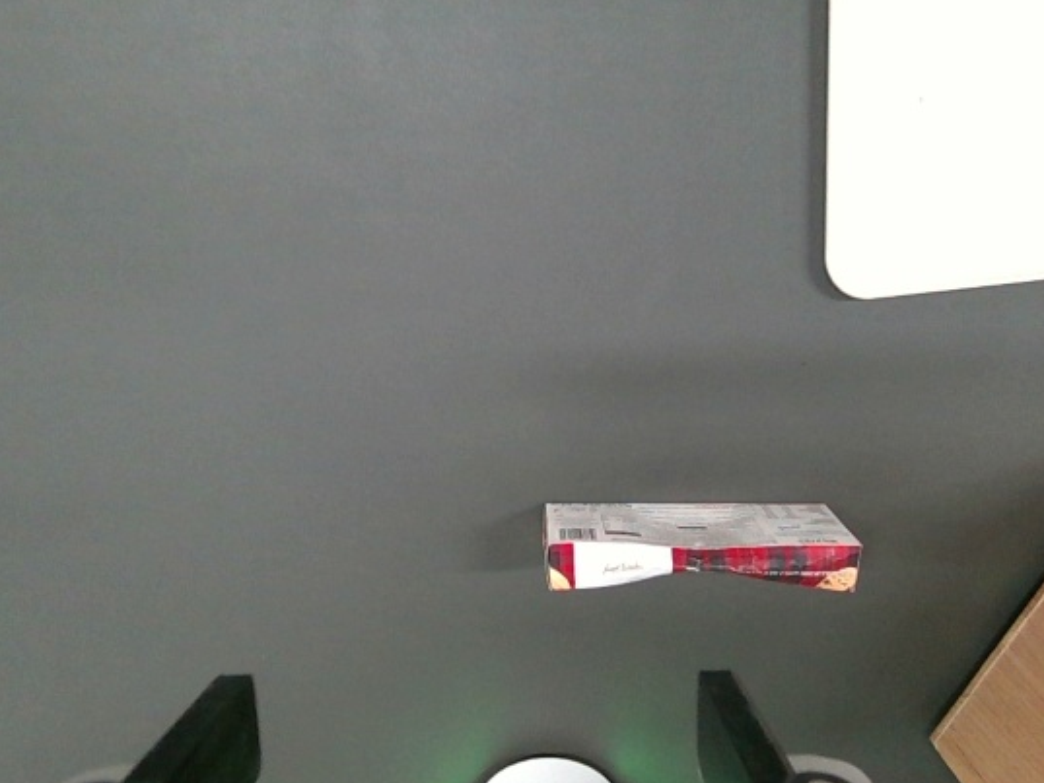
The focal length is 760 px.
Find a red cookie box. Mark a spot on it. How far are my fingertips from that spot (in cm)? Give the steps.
Where the fingertips would meet: at (470, 675), depth ≈ 16.3 cm
Red cookie box: at (702, 550), depth ≈ 56.5 cm
Forward = object depth - fingertip depth = 56.5 - 16.3 = 40.2 cm
Right of the fingertips ≈ 14.4 cm
Down from the fingertips ≈ 3.5 cm
Straight-line distance = sqrt(forward^2 + right^2 + down^2) = sqrt(40.2^2 + 14.4^2 + 3.5^2) = 42.8 cm
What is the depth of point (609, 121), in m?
0.536
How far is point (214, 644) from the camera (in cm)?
69.3
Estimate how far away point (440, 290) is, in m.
0.575
